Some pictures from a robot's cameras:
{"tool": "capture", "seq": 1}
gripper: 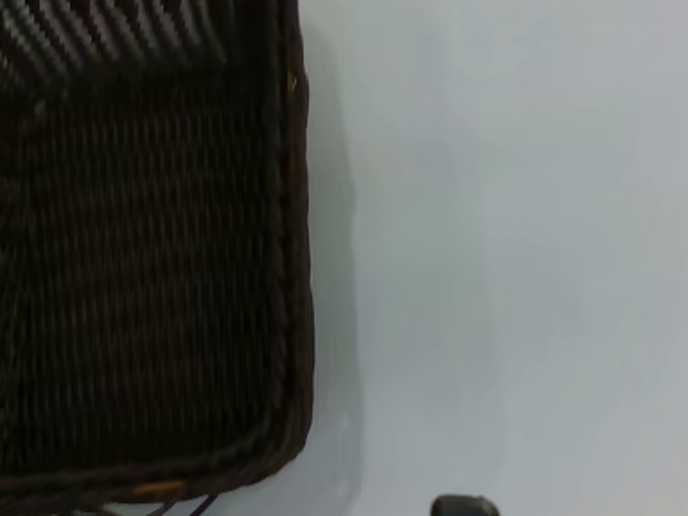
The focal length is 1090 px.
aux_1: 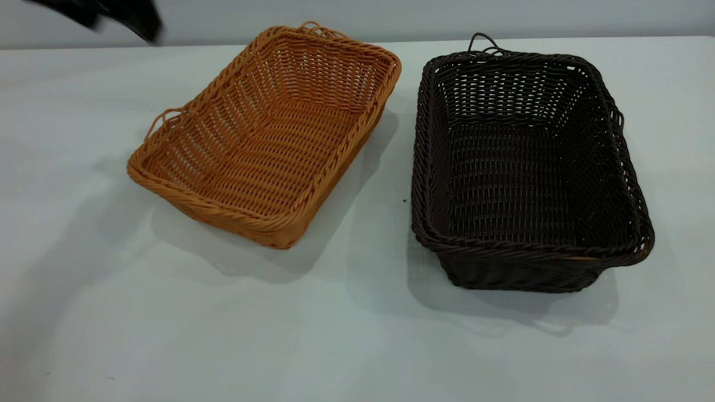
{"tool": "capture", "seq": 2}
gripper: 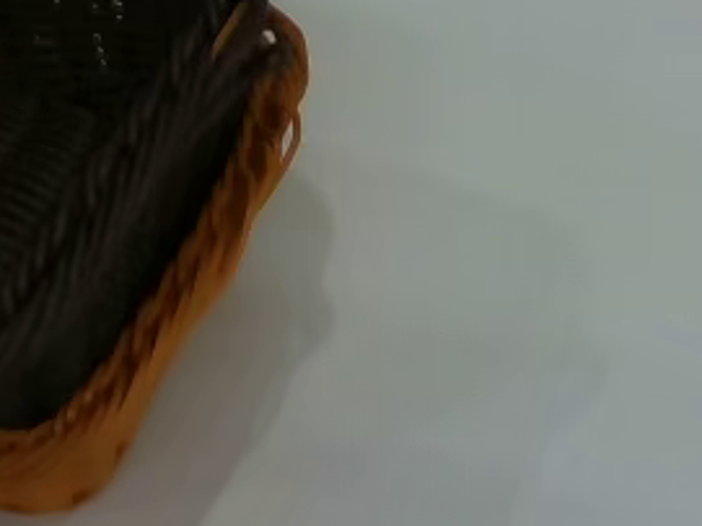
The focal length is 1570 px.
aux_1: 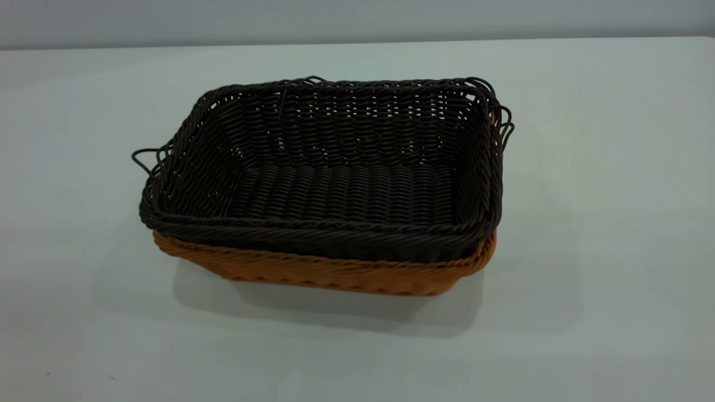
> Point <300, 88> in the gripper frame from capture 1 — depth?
About 20 inches
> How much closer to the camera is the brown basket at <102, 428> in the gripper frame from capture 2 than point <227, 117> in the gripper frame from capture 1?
5 inches
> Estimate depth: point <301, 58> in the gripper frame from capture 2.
About 22 inches
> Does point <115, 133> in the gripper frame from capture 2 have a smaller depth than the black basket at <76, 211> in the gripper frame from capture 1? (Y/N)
Y
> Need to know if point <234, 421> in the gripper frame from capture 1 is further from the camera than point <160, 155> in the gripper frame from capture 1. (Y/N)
N
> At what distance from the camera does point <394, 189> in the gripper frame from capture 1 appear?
About 22 inches
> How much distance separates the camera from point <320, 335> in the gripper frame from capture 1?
About 21 inches
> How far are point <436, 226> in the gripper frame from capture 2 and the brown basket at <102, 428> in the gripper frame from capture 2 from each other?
About 6 inches
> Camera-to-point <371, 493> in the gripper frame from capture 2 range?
About 21 inches
